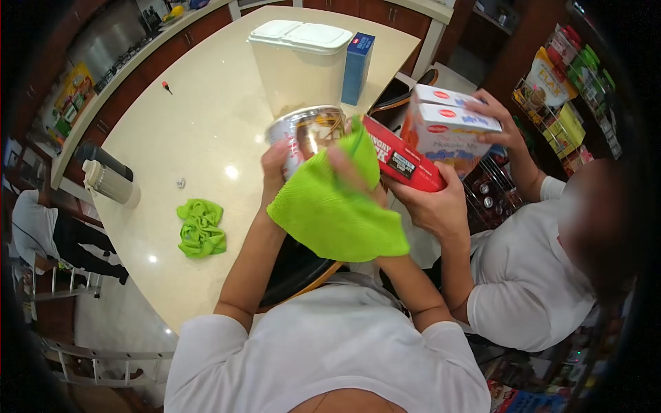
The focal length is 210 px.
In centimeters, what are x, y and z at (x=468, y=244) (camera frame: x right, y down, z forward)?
(22.9, 6.6, 27.5)

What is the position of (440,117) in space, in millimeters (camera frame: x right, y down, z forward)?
(179, -132, 271)

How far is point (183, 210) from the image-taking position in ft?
1.439

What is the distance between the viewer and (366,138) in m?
0.203

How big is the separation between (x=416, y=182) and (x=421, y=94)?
0.155 meters

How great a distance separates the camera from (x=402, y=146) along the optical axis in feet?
0.818

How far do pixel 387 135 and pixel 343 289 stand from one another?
0.275m

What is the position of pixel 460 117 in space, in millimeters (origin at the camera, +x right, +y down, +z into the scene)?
(215, -136, 264)

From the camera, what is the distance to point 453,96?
276 mm

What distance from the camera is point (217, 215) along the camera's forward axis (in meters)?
0.458

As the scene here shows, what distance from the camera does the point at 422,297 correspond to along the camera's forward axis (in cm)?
29.9

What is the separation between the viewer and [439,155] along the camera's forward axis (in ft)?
1.136

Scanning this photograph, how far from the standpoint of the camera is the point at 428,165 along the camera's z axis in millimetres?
263

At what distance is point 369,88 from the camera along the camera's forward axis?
0.598 meters

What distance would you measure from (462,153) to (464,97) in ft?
0.354
